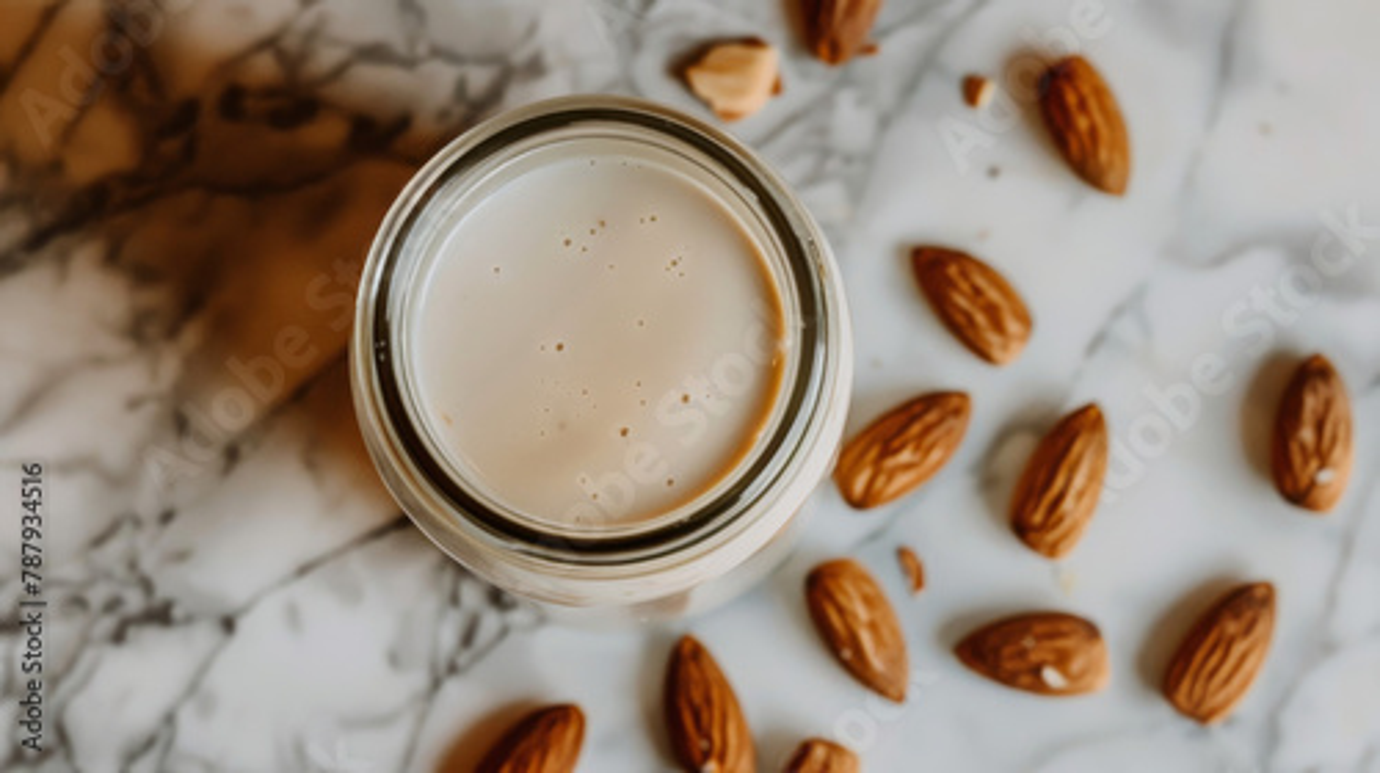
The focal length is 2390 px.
Operator: Width across the almond seen at (1315, 437), please.
Robot: 13 millimeters
Operator: With the gripper opened to 40 millimeters, will the glass jar seen at (605, 550) fit between the fingers? Return a boolean.
Robot: false
Operator: Measured side to side, is the cream colored liquid seen at (600, 340) larger than 100 millimeters? Return a boolean.
Robot: false
Operator: What's the physical length of the almond seen at (1315, 437)?
Robot: 27 millimeters
Operator: To grasp the jar rim seen at (445, 484), what opening width is needed?
Robot: 74 millimeters
Operator: Tell me the distance from the viewpoint to the cream colored liquid seen at (600, 340).
Robot: 363 millimeters
Operator: Estimate the camera's range to the glass jar seen at (605, 550).
Robot: 352 millimeters
